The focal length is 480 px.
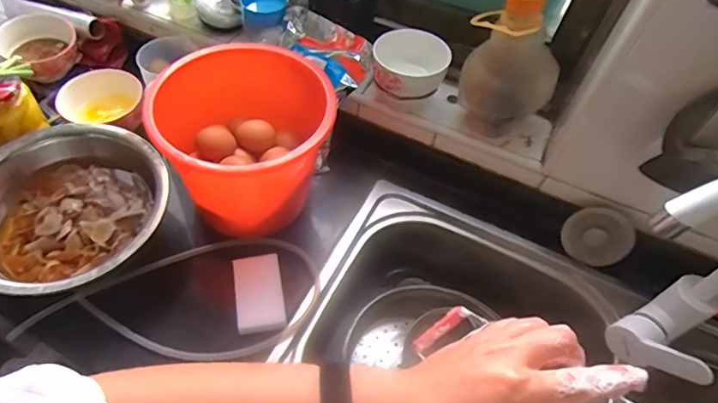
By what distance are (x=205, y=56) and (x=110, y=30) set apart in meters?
0.371

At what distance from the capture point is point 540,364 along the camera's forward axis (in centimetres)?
31.2

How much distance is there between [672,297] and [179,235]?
2.147ft

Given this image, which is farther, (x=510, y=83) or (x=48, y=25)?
(x=48, y=25)

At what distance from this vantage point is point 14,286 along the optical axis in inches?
20.28

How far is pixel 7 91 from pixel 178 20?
0.323 metres

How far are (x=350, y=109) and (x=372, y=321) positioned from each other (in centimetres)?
33.7

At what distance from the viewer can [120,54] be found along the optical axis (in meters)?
0.899

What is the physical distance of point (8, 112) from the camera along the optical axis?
0.666m

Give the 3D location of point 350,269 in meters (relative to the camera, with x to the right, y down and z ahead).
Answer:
(-0.015, 0.100, 0.701)

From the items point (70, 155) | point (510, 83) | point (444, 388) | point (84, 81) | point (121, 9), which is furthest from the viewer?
point (121, 9)

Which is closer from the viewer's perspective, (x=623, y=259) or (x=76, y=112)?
(x=623, y=259)

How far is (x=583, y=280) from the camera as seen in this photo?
711 millimetres

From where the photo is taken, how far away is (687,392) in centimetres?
64.2

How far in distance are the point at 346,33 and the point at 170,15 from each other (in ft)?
1.200

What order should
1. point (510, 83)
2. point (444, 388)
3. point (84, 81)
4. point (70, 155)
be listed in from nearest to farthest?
1. point (444, 388)
2. point (510, 83)
3. point (70, 155)
4. point (84, 81)

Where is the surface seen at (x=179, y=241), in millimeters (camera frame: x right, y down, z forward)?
(-277, 62, 712)

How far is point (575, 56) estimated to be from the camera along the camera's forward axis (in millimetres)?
710

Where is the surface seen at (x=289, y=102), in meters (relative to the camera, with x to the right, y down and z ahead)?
(-0.105, -0.146, 0.706)

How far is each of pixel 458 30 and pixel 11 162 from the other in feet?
2.435

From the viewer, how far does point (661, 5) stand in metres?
0.500

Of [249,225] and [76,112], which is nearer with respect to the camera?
[249,225]

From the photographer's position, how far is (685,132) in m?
0.545
